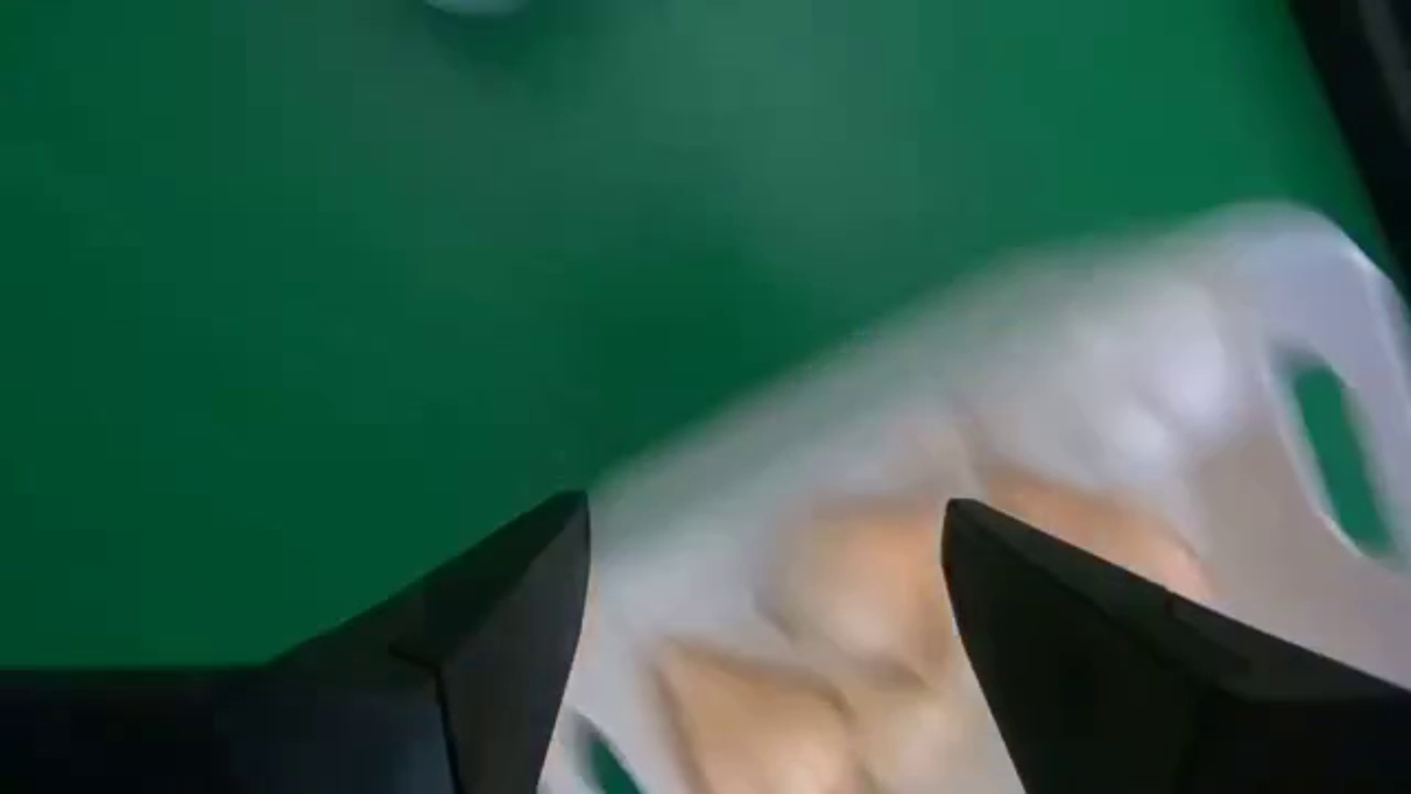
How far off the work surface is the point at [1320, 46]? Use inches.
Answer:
0.0
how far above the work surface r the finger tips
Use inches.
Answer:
4.2
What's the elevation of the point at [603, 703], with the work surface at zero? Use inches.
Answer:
1.3
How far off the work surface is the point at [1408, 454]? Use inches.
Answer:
3.1
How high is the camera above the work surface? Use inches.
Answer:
8.2
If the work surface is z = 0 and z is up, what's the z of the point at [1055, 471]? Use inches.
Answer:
1.8
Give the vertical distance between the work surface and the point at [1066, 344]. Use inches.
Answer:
1.7
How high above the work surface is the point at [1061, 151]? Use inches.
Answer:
0.0
